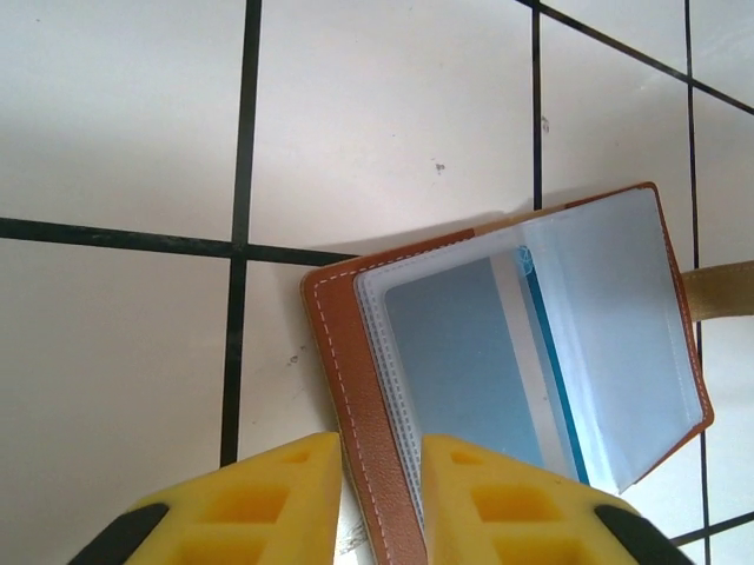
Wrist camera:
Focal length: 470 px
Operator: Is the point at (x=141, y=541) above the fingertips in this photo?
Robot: No.
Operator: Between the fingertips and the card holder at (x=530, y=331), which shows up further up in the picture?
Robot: The card holder at (x=530, y=331).
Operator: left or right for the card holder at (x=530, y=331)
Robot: Right.
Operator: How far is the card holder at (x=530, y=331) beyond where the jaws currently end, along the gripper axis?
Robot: 0.05 metres.
